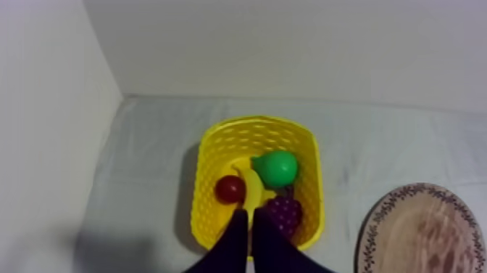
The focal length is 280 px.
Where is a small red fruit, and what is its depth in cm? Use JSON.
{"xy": [230, 184], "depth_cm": 46.9}
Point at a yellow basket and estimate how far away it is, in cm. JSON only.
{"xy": [246, 136], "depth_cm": 49.9}
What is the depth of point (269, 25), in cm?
47.5
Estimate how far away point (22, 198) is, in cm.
29.8
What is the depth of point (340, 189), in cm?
51.1
